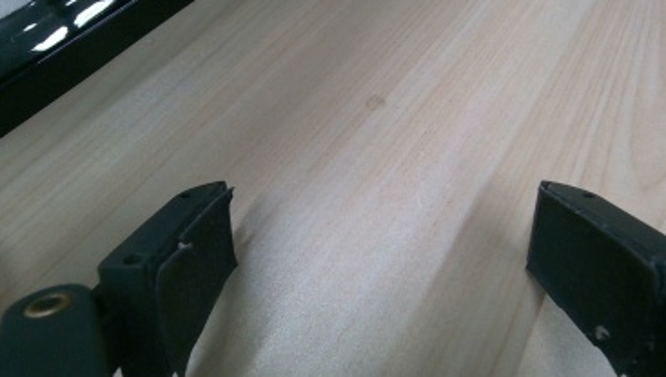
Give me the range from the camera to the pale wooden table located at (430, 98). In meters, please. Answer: 0.128 meters
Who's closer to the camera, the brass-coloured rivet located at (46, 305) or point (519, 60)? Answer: The brass-coloured rivet located at (46, 305)
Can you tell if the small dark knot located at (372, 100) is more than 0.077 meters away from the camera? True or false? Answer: True
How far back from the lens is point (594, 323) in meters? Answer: 0.069 meters
